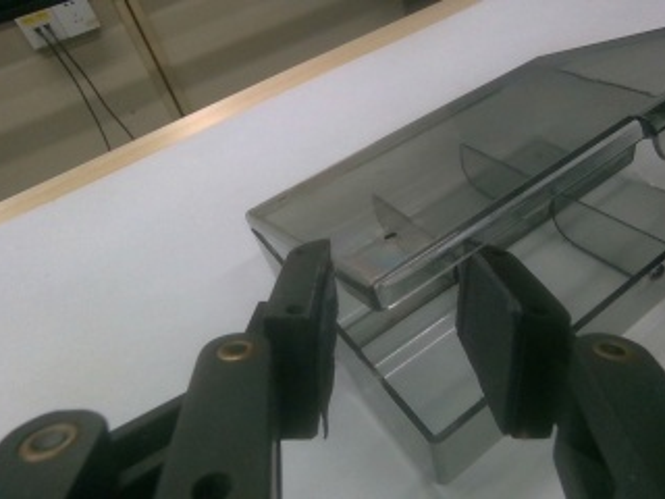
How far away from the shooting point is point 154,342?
224 mm

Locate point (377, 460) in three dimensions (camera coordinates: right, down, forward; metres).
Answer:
(0.016, 0.074, 0.157)

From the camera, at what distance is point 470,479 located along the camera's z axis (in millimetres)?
146

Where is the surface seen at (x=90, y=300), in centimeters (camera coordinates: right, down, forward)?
(-13.6, 2.9, 25.9)

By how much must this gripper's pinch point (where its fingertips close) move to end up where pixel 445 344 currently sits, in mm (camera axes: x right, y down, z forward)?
(32, 31, 71)

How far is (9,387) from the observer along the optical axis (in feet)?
0.74

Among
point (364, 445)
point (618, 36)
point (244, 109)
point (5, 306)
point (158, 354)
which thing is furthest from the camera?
point (244, 109)

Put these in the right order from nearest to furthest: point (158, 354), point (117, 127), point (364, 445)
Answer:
point (364, 445) < point (158, 354) < point (117, 127)

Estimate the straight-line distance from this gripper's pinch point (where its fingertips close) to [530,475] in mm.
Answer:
87

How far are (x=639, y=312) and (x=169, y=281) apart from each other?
0.22m

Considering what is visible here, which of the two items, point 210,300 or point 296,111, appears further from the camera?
point 296,111

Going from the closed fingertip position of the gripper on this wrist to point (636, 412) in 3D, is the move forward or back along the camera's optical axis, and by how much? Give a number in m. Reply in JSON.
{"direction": "back", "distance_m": 0.063}

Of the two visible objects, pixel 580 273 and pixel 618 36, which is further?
pixel 618 36

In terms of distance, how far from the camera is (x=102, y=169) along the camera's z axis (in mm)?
430

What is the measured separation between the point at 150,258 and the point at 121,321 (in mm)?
47

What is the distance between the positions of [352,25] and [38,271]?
5.207 ft

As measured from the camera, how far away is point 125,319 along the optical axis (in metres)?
0.24

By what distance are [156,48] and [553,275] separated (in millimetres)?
1402

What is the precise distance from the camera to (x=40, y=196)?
0.42m

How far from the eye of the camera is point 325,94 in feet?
1.27

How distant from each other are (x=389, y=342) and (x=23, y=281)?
0.781ft

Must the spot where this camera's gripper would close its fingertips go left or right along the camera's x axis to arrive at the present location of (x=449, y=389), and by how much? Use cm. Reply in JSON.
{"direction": "right", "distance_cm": 3.0}

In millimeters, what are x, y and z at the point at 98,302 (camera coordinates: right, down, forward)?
(-130, 30, 256)

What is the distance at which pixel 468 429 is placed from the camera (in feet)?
0.38

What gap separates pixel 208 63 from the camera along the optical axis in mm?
1416

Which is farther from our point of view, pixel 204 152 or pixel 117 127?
pixel 117 127
